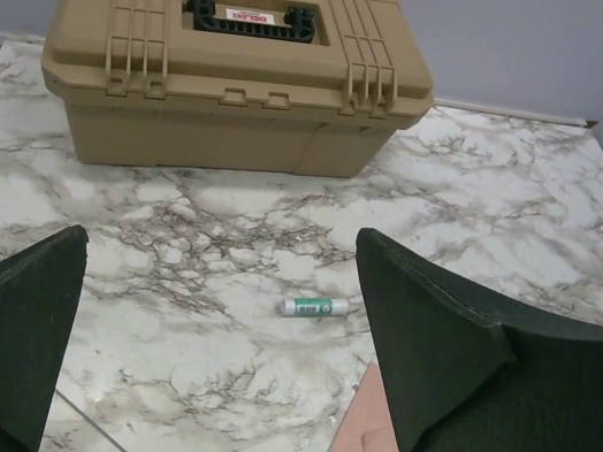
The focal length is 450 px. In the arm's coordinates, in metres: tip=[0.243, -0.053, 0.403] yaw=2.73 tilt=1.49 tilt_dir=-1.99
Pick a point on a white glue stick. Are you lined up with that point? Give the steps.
White glue stick: pixel (290, 307)
Spot straight below the gripper: (158, 416)
Error right in the image ≈ 0.148 m
Error up in the image ≈ 0.126 m
Image right, in the arm's axes = (cos(yaw), sin(yaw)) = (cos(2.73), sin(2.73)) = (-0.916, 0.400)
Image up, in the arm's axes = (-sin(yaw), cos(yaw)) = (-0.400, -0.916)
Move = error right × image right + error up × image up = 0.148 × (-0.916, 0.400) + 0.126 × (-0.400, -0.916) = (-0.186, -0.056) m
Target = tip + move = (0.243, -0.053) + (-0.186, -0.056) = (0.057, -0.109) m
Length of the move = √((-0.186)² + (-0.056)²) = 0.194 m
Lined up (within 0.02 m)? 0.194 ≥ 0.02, so no
